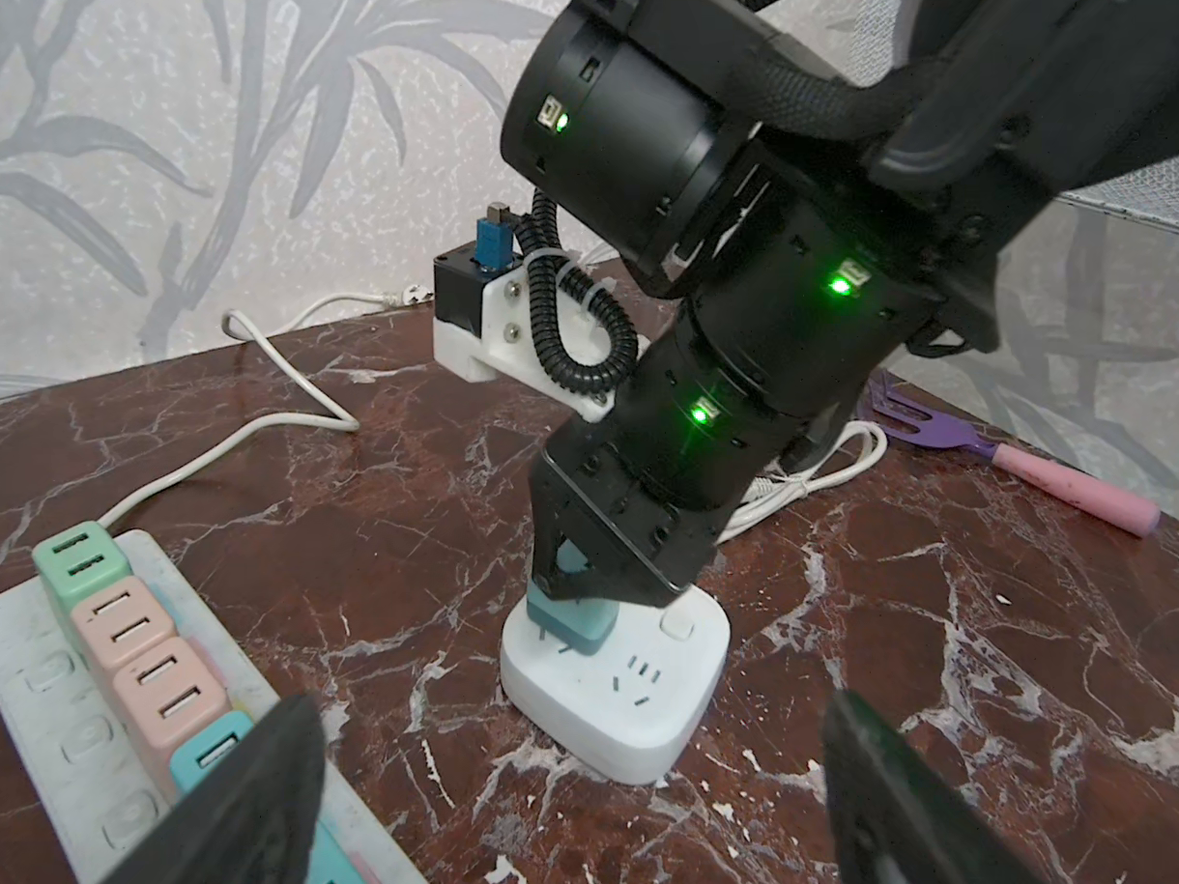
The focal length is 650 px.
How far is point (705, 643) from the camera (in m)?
0.320
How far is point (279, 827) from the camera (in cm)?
8.1
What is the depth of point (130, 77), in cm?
49.3
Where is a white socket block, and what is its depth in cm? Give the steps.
Location: (619, 706)
Endpoints: (508, 696), (716, 682)
Size in pixels = √((716 - 508)² + (696 - 682)²) = 208 px
Actual size ≈ 9.9 cm
Depth = focal length × actual size / size in pixels = 650 × 9.9 / 208 = 30.9 cm
